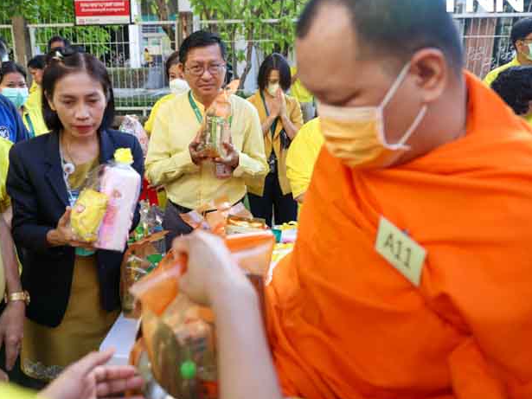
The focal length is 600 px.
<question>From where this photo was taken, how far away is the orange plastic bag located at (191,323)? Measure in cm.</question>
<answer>approximately 86 centimetres</answer>
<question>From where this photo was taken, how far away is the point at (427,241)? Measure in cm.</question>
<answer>approximately 84 centimetres</answer>
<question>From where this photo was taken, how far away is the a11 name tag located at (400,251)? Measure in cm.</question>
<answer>approximately 85 centimetres</answer>
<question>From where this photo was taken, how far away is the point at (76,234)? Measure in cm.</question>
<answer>approximately 122 centimetres</answer>
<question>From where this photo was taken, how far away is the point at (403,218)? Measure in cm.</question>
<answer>approximately 87 centimetres</answer>
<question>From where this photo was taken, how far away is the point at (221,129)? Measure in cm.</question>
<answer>approximately 177 centimetres</answer>
